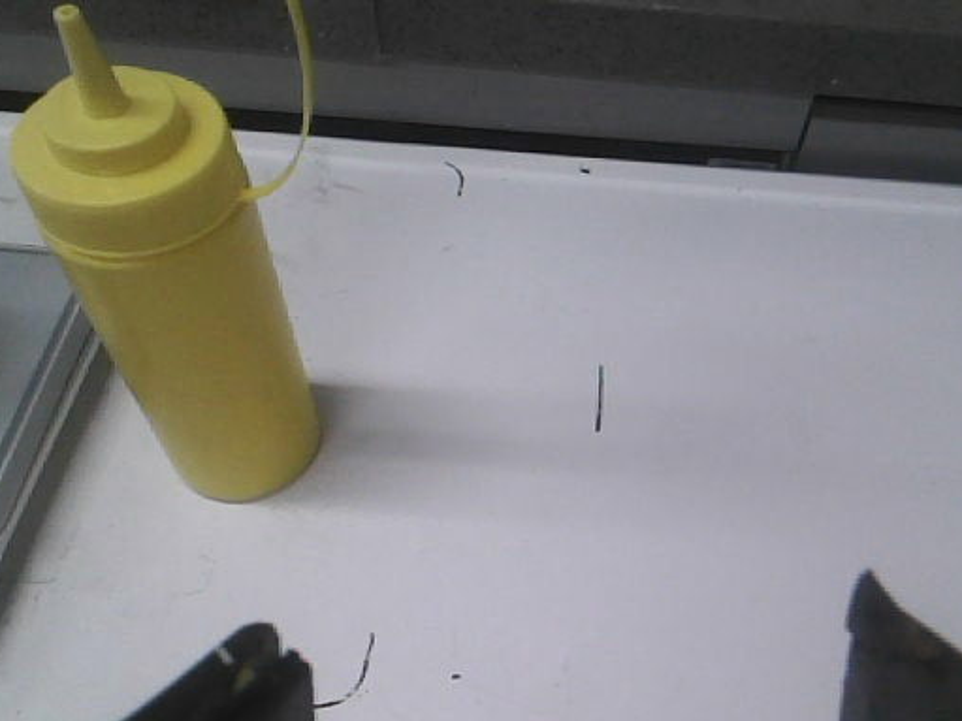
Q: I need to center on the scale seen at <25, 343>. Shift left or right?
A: Confirmed: left.
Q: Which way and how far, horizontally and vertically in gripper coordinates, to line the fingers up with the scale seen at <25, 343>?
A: It's 221 mm left and 30 mm down.
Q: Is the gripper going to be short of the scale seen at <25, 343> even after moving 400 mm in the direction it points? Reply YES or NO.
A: NO
